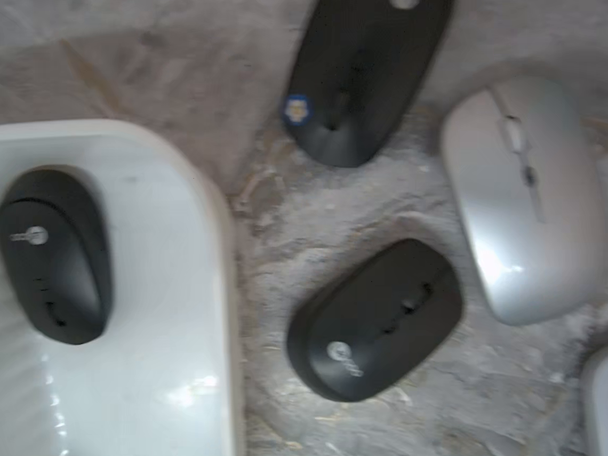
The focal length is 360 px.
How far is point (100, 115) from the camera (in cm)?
20.8
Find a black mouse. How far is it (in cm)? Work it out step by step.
Location: (55, 260)
Opposite edges: (36, 170), (77, 344)
Apparent span = sqrt((77 - 36)^2 + (344 - 170)^2) = 179 px
Real span ≈ 9.6 cm
Distance = focal length * real span / apparent span = 360 * 9.6 / 179 = 19.3 cm
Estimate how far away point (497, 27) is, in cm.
16.9
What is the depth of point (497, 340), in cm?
20.1
